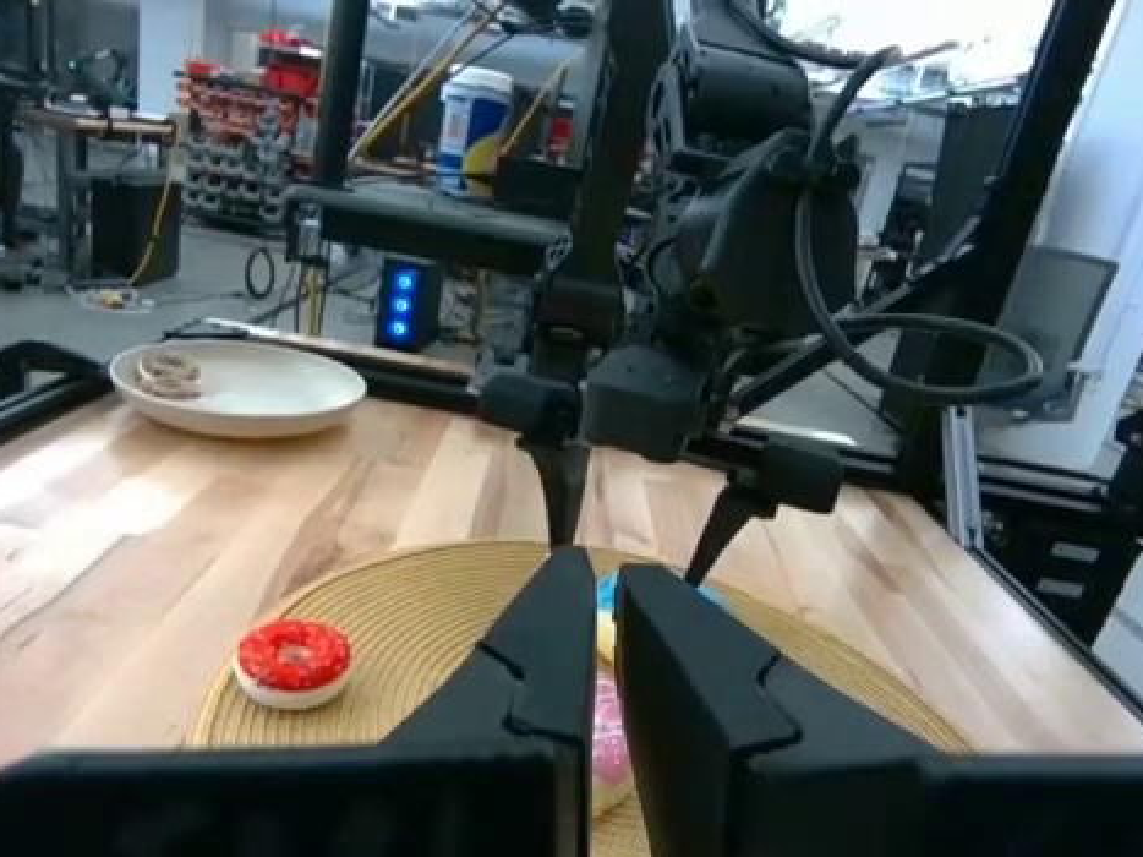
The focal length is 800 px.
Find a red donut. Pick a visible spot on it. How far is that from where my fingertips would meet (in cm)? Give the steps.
Where the fingertips would meet: at (613, 587), depth ≈ 11.0 cm
Red donut: at (292, 659), depth ≈ 33.1 cm
Ahead = object depth - fingertip depth = 33.1 - 11.0 = 22.1 cm
Right of the fingertips ≈ -11.4 cm
Down from the fingertips ≈ 6.9 cm
Total distance = √(ahead² + right² + down²) = √(22.1² + (-11.4)² + 6.9²) = 25.8 cm
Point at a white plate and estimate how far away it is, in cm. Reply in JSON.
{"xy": [280, 392], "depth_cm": 68.5}
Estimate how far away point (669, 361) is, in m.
0.35
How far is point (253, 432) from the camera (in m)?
0.57
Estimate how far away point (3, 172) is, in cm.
343.2
